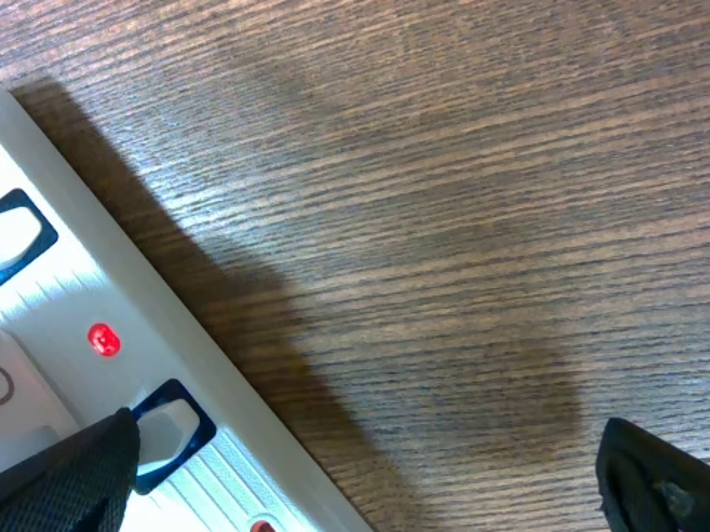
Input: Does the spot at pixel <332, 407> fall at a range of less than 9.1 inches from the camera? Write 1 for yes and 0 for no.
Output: 1
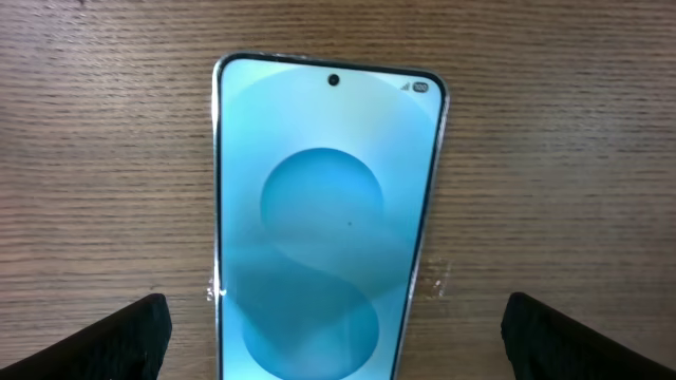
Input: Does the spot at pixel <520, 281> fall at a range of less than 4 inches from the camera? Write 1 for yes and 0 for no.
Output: 0
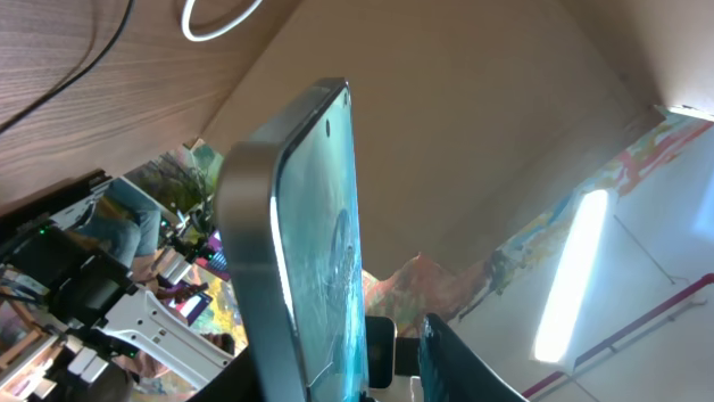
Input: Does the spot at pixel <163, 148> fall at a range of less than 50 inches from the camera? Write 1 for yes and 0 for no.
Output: 1
